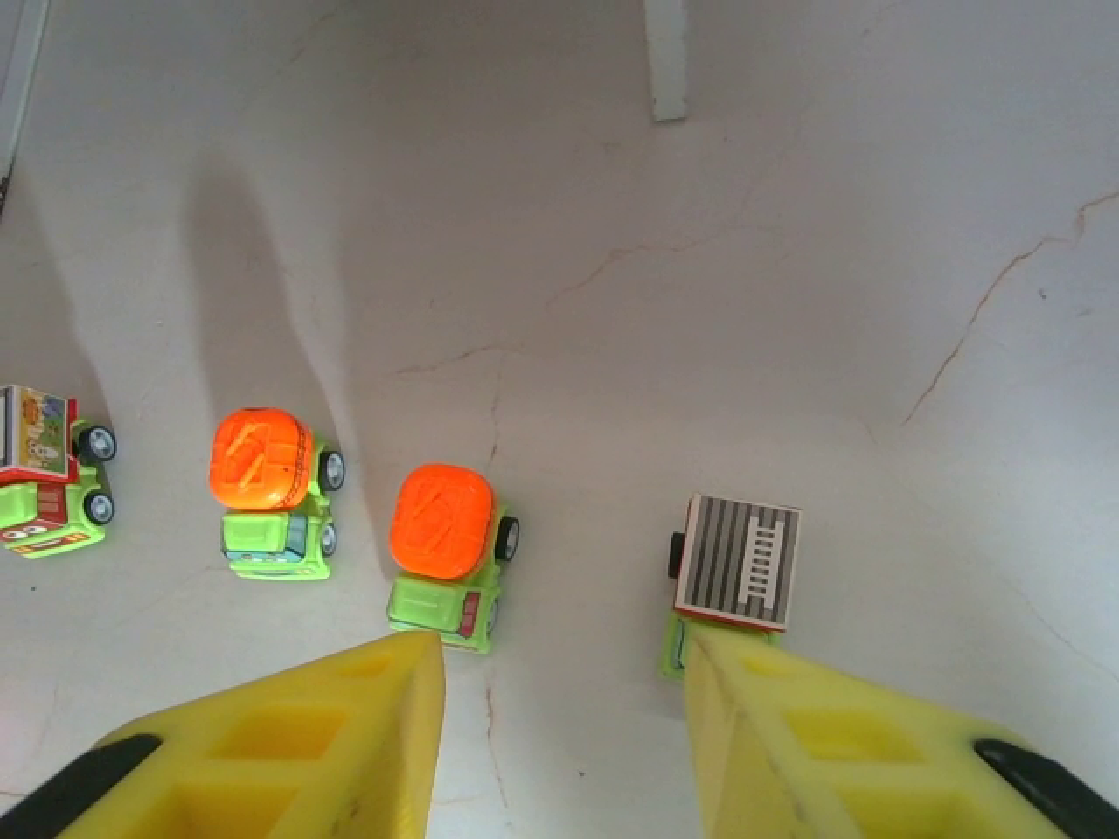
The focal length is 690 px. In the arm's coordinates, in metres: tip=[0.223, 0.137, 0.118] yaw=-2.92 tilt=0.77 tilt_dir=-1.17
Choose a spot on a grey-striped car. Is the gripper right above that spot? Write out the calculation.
Grey-striped car: pixel (735, 563)
Where the gripper would land: (627, 643)
Offset right in the picture ≈ 0.028 m
Offset up in the picture ≈ 0.019 m
Picture right, in the arm's axes = (cos(yaw), sin(yaw)) = (cos(-2.92), sin(-2.92)) = (-0.976, -0.220)
Picture up, in the arm's axes = (-sin(yaw), cos(yaw)) = (0.220, -0.976)
Move = offset right · picture right + offset up · picture up = 0.028 · (-0.976, -0.220) + 0.019 · (0.220, -0.976) = (-0.023, -0.025) m
Goal = tip + move = (0.223, 0.137) + (-0.023, -0.025) = (0.200, 0.112) m
Length of the move = √((-0.023)² + (-0.025)²) = 0.034 m
Lined up (within 0.02 m)? 0.034 ≥ 0.02, so no
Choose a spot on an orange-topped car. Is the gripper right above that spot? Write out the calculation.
Orange-topped car: pixel (446, 546)
Where the gripper would land: (627, 643)
Offset right in the picture ≈ -0.044 m
Offset up in the picture ≈ 0.024 m
Picture right, in the arm's axes = (cos(yaw), sin(yaw)) = (cos(-2.92), sin(-2.92)) = (-0.976, -0.220)
Picture up, in the arm's axes = (-sin(yaw), cos(yaw)) = (0.220, -0.976)
Move = offset right · picture right + offset up · picture up = -0.044 · (-0.976, -0.220) + 0.024 · (0.220, -0.976) = (0.048, -0.014) m
Goal = tip + move = (0.223, 0.137) + (0.048, -0.014) = (0.271, 0.123) m
Length of the move = √(0.048² + (-0.014)²) = 0.050 m
Lined up (within 0.02 m)? 0.050 ≥ 0.02, so no
